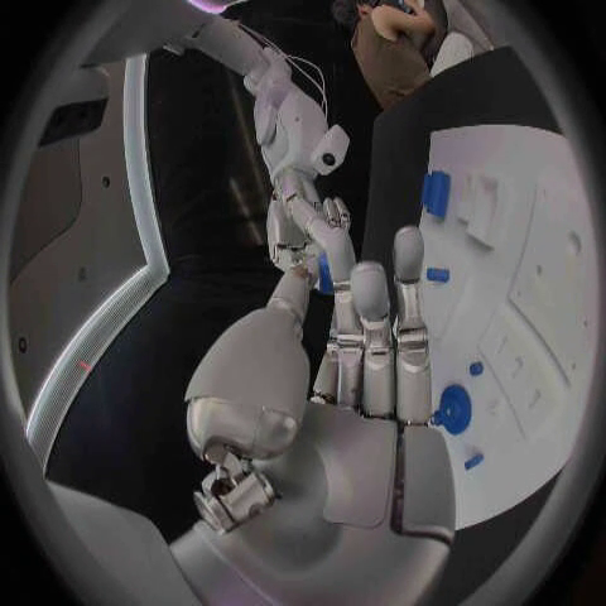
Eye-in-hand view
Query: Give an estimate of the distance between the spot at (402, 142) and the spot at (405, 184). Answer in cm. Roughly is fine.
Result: I'd say 10 cm.
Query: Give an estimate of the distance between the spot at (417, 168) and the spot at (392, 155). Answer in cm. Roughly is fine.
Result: I'd say 14 cm.
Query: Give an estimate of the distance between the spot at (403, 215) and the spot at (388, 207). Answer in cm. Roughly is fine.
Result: I'd say 9 cm.
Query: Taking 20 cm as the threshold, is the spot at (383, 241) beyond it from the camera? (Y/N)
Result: Y
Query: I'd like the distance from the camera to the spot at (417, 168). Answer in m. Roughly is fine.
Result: Approximately 0.27 m.
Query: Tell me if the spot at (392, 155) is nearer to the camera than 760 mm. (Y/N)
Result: Y
